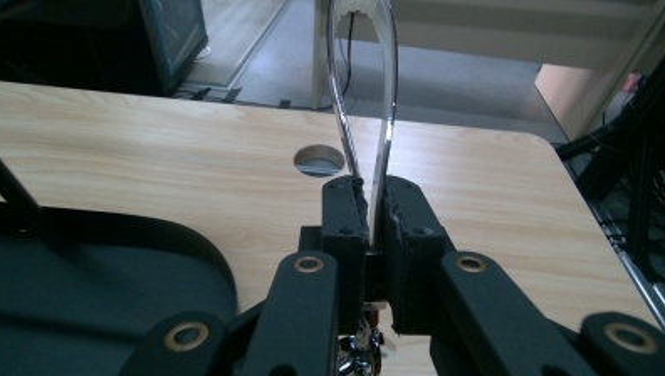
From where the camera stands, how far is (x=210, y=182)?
12.80 inches

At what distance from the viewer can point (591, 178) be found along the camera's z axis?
50.77 inches

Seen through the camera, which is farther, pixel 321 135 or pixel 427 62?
pixel 427 62

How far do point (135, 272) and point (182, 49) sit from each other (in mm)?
1730

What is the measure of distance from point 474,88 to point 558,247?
182.6 cm

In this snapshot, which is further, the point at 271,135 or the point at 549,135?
the point at 549,135

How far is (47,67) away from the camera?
1.252 metres

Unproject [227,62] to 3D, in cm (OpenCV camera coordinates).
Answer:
(-55.4, -66.3, 193.9)

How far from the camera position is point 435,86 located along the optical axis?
6.262ft

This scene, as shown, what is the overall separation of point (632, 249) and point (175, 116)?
1355mm

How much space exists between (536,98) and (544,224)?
1.871 meters

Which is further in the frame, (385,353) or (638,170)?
(638,170)

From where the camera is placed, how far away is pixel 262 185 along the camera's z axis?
32.5cm

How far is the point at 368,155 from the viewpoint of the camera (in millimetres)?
366

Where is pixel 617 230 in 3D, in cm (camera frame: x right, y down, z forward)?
(96.9, 14.6, 121.6)

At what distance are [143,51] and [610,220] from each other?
1.745 meters

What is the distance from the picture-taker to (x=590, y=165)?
4.223 ft

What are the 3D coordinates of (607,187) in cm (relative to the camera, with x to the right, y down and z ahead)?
(98.4, -0.3, 128.1)

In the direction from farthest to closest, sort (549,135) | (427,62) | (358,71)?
(427,62) > (358,71) > (549,135)

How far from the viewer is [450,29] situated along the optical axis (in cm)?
137.9

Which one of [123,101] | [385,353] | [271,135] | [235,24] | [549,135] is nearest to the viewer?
[385,353]

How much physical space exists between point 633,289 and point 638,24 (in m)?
1.473

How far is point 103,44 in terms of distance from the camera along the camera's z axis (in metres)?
1.237
